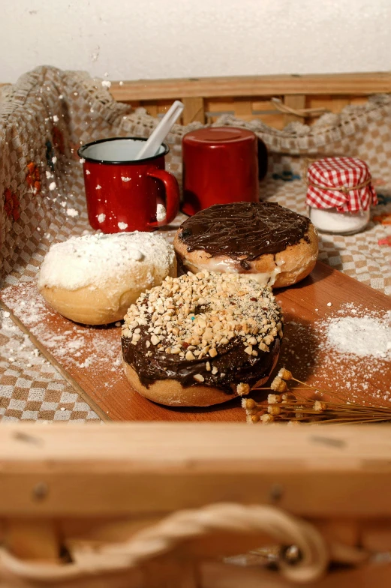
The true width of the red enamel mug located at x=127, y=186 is 8.7 cm.
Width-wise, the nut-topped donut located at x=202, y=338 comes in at 10.1 cm.
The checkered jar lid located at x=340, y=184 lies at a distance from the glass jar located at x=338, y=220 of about 3.6 cm.
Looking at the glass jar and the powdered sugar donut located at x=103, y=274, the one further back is the glass jar.
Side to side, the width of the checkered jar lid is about 5.6 cm.
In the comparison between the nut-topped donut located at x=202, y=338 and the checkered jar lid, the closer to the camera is the nut-topped donut.
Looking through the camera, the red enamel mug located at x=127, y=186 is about 71.1 cm away.
